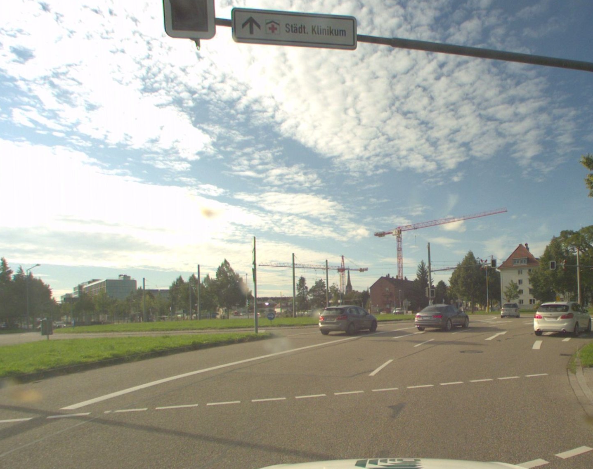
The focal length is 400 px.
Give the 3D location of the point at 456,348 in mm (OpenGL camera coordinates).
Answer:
(5446, -3757, -12512)

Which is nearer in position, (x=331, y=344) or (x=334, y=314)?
(x=331, y=344)

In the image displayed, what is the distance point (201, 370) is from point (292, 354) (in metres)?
3.56

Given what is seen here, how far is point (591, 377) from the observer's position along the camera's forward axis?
677 cm

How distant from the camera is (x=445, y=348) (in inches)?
495

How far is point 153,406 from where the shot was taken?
638 cm

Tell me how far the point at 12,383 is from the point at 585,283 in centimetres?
6505

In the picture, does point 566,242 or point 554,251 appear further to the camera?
point 566,242

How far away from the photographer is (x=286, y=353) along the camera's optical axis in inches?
527

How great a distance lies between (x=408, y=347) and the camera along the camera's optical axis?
44.5 ft

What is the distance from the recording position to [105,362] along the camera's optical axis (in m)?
12.0

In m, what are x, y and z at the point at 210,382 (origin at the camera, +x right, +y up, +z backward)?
(-1.68, -2.95, -8.23)

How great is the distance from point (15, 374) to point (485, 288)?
72283 mm

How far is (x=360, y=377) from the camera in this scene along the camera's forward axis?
8.13 m

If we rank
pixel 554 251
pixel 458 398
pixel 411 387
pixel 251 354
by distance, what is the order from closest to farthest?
1. pixel 458 398
2. pixel 411 387
3. pixel 251 354
4. pixel 554 251

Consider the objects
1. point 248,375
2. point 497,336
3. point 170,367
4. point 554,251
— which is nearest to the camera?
point 248,375

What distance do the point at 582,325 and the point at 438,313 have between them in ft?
23.0

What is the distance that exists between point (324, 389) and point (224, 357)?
6098mm

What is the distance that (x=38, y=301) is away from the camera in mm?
83446

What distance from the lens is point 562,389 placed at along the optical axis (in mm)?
5924

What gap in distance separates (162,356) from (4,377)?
443cm

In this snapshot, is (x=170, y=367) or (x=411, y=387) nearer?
(x=411, y=387)

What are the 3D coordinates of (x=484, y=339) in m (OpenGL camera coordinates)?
(7.83, -4.19, -15.10)
